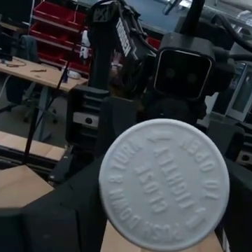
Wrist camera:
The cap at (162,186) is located 3.6 centimetres from the end effector's fingertips.
